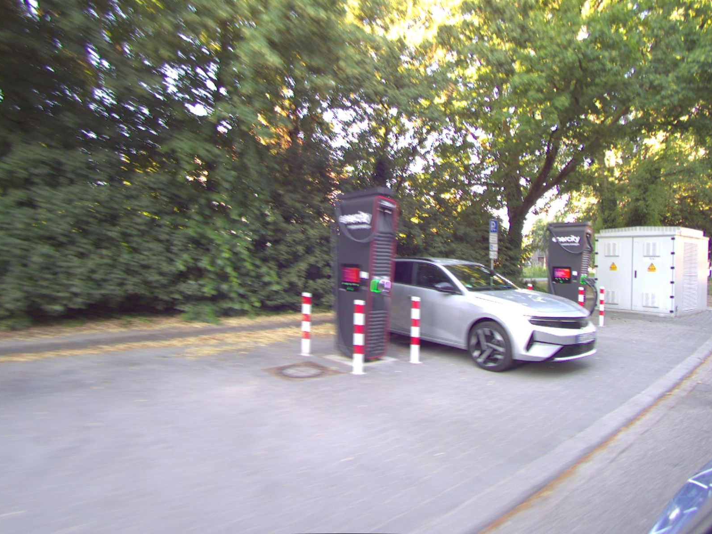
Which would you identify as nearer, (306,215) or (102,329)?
(102,329)

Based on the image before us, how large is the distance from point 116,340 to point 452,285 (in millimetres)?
5138

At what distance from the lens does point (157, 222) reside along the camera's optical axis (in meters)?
7.89

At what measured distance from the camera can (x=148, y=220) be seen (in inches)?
306

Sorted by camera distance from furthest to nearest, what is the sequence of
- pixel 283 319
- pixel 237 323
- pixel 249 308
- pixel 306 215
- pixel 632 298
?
1. pixel 632 298
2. pixel 306 215
3. pixel 249 308
4. pixel 283 319
5. pixel 237 323

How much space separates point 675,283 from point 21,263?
1518 centimetres

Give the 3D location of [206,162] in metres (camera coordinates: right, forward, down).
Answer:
(-2.82, 8.26, -1.89)

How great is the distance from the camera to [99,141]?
7.36 metres

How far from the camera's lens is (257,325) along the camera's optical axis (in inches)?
323

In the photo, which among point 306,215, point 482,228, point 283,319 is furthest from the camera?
point 482,228

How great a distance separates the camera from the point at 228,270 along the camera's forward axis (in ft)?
30.4

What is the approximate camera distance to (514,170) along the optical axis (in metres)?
18.2

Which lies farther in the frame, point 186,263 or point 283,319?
point 283,319

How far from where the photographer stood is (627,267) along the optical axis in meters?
13.4

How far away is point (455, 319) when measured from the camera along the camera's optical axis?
6.45 metres

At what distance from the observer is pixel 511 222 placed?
17.1 metres

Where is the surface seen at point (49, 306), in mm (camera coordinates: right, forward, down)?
(-4870, 6932, 603)

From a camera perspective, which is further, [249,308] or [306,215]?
[306,215]

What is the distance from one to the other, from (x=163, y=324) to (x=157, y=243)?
55.5 inches

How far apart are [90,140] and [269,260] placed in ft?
13.1

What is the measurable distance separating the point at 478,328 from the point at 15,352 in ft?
20.6

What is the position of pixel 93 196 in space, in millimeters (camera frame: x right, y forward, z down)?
(-4317, 7160, -1105)

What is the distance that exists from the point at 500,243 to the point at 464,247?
3452mm
